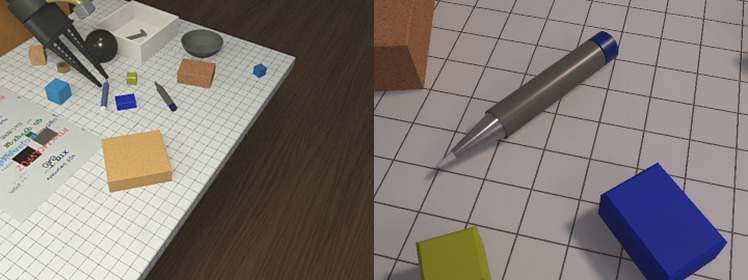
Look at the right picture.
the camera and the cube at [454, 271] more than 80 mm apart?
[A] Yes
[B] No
A

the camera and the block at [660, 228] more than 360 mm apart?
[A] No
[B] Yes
A

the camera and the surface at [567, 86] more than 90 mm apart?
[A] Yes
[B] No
A

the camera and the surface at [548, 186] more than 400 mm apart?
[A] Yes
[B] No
B

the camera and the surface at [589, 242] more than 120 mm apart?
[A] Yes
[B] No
A

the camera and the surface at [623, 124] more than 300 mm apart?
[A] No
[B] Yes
A

